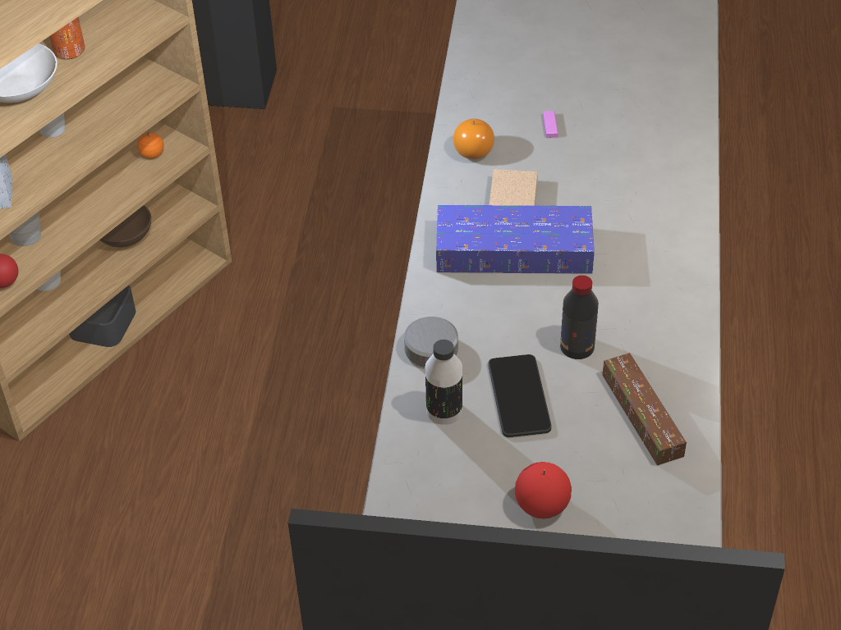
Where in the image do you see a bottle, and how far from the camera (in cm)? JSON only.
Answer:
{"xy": [443, 384], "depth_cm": 230.1}

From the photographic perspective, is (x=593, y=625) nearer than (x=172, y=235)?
Yes

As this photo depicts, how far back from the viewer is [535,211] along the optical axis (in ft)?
8.56

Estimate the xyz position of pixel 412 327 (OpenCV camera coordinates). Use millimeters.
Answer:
(-12, 20, 2459)

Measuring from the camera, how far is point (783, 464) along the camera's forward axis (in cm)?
341.6

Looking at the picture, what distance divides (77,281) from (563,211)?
4.591ft

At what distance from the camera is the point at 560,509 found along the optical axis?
7.267 feet

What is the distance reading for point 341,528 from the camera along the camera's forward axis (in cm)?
170.1

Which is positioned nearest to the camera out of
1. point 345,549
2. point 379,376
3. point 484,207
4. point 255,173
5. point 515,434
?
point 345,549

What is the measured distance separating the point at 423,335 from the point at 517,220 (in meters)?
0.29

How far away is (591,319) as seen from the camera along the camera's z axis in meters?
2.39

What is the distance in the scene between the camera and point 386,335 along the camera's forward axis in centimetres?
370.0

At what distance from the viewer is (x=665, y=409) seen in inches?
91.94

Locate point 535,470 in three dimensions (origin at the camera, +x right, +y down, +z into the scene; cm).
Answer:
(16.2, 22.1, 221.6)

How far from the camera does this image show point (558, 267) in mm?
2571

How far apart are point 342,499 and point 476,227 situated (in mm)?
994

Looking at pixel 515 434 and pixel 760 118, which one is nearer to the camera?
pixel 515 434

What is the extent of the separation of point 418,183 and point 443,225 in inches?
58.43
